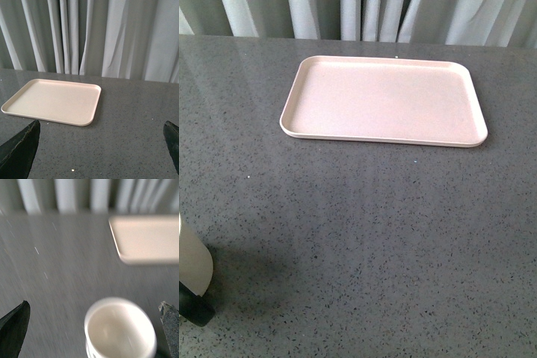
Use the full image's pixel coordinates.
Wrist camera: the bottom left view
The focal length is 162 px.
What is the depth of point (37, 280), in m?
0.380
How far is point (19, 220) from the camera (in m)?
0.572
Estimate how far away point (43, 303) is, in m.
0.339
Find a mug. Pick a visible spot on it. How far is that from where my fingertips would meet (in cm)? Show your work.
Where the fingertips would meet: at (93, 307), depth: about 10.2 cm
Mug: at (120, 333), depth: about 29.5 cm
Forward = object depth - fingertip depth = 29.5 - 10.2 = 19.3 cm
Right of the fingertips: about 6.6 cm
Down from the fingertips: about 8.9 cm
Straight-line distance = sqrt(forward^2 + right^2 + down^2) = sqrt(19.3^2 + 6.6^2 + 8.9^2) = 22.3 cm
